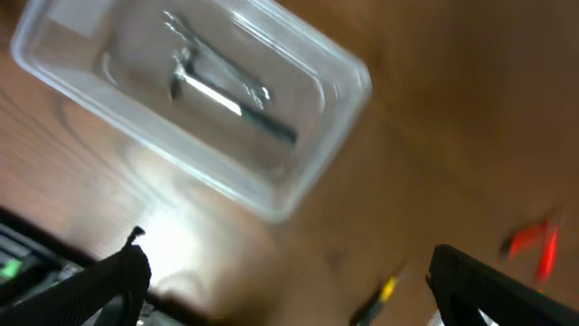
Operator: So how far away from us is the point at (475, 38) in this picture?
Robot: 395 millimetres
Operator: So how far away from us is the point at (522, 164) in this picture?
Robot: 418 millimetres
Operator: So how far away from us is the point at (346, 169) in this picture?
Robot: 408 millimetres
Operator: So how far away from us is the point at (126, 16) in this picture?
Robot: 372 millimetres
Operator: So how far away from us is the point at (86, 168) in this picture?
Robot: 392 millimetres
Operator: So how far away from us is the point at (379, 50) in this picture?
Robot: 391 millimetres
